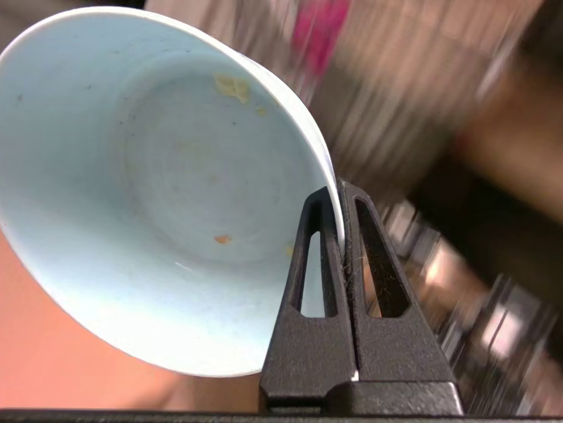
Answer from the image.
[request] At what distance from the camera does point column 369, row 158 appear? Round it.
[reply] The camera is 0.73 metres from point column 369, row 158.
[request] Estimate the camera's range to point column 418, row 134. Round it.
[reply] I'd say 0.68 metres.
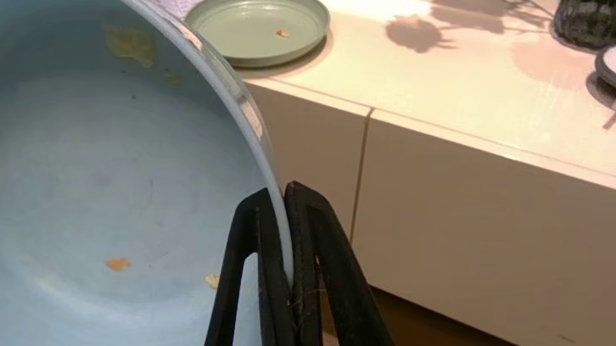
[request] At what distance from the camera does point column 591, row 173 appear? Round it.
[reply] The camera is 0.57 metres from point column 591, row 173.
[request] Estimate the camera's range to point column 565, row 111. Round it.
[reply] I'd say 0.65 metres.
